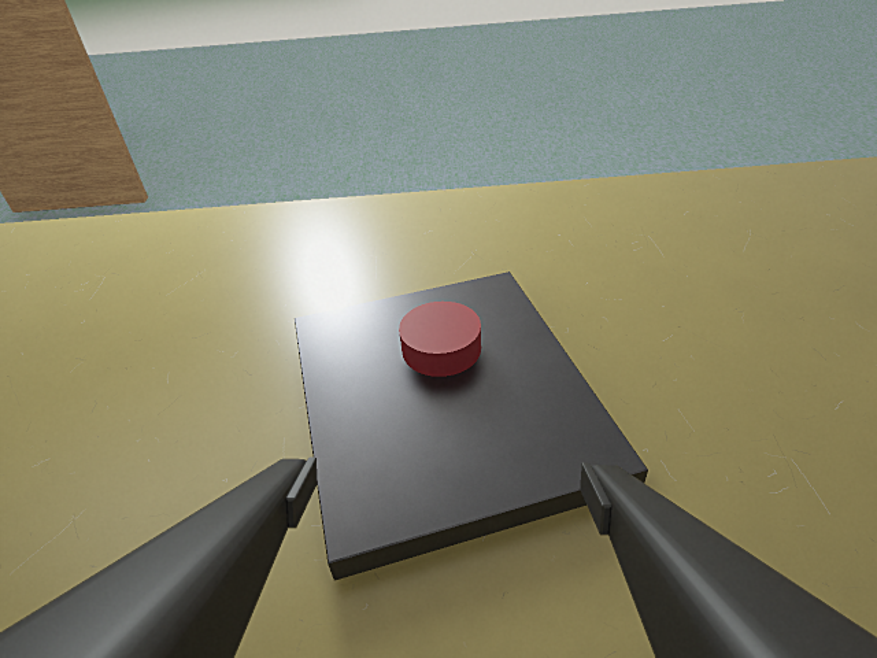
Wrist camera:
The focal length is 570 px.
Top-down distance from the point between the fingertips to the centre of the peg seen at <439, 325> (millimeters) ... 124 mm
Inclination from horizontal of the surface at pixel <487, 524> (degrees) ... 89 degrees
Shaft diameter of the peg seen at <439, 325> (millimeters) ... 39 mm
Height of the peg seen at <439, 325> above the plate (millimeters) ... 15 mm
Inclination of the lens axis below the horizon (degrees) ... 40 degrees
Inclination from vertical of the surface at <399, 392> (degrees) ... 90 degrees
